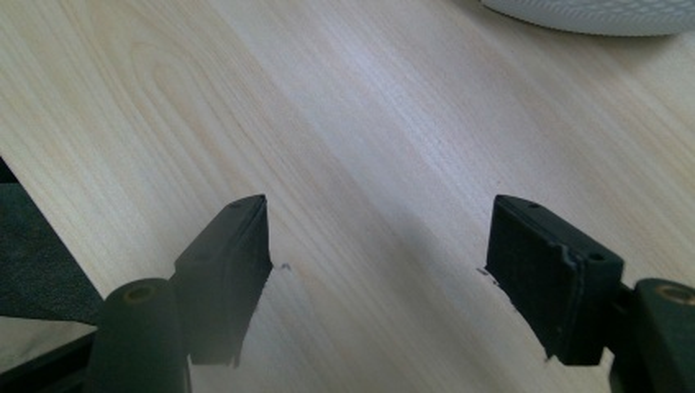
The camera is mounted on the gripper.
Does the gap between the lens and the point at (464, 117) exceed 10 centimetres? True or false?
True
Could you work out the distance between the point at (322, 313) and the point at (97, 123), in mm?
121 millimetres
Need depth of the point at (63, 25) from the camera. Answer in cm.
15.1 centimetres
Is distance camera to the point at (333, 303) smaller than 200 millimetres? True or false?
True
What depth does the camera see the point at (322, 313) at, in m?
0.139 metres
